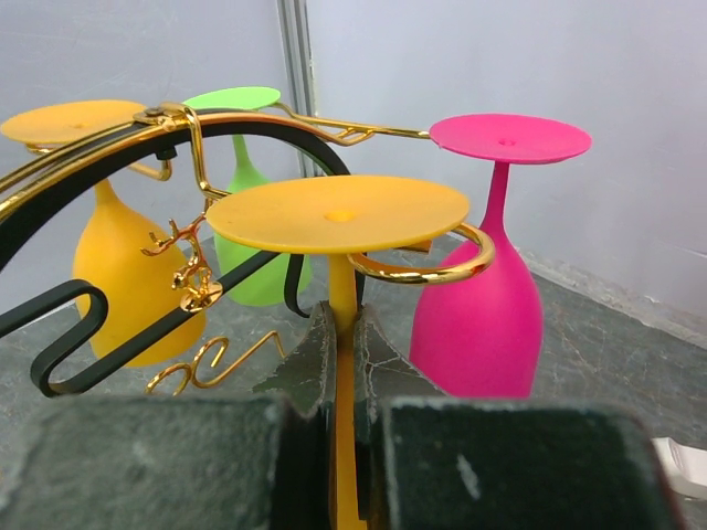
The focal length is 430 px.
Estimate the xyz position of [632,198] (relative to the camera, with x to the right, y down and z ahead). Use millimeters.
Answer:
(269, -66, 412)

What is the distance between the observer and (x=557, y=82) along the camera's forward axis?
16.49 inches

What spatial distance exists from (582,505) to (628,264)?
494 millimetres

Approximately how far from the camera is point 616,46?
0.37m

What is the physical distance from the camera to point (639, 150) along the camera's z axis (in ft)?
1.28

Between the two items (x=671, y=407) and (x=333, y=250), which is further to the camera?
(x=671, y=407)

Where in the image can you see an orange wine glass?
[338,211]

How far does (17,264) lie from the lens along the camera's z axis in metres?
0.55

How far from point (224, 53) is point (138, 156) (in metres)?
0.56

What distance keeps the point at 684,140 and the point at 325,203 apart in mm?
378

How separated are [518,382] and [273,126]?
180 mm

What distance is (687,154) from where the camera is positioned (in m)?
0.36

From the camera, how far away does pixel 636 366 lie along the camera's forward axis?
409 millimetres

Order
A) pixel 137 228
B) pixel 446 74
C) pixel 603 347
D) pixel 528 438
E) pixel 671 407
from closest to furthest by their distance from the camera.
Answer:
pixel 528 438
pixel 137 228
pixel 671 407
pixel 603 347
pixel 446 74

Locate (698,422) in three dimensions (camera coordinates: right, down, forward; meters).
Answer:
(0.291, 0.131, 0.359)

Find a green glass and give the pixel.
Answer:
(264, 287)

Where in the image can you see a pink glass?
[481, 319]

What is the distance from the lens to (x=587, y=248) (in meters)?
0.47

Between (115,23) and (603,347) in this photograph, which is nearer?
(603,347)

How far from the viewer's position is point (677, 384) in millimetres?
389
